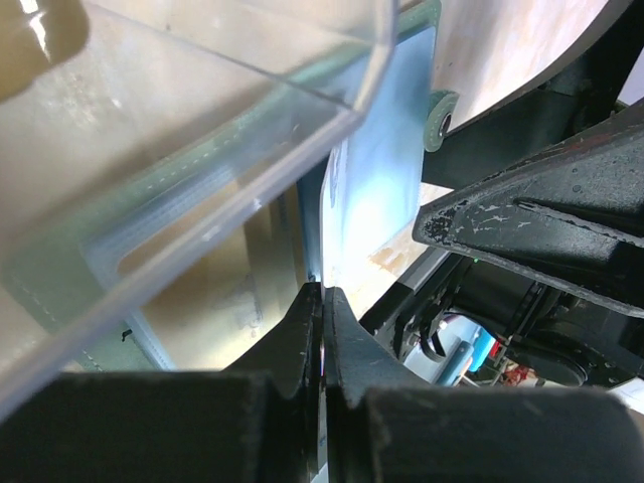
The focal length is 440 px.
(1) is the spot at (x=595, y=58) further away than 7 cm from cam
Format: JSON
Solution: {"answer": true}
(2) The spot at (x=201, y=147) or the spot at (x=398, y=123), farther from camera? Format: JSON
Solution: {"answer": "spot at (x=398, y=123)"}
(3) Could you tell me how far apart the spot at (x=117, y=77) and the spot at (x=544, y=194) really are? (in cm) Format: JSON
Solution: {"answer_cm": 13}
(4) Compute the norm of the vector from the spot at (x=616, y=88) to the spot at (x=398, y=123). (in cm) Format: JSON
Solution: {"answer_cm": 9}
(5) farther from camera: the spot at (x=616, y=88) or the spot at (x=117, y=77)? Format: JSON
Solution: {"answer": "spot at (x=616, y=88)"}
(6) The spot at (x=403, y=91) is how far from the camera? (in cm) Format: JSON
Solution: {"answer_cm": 16}
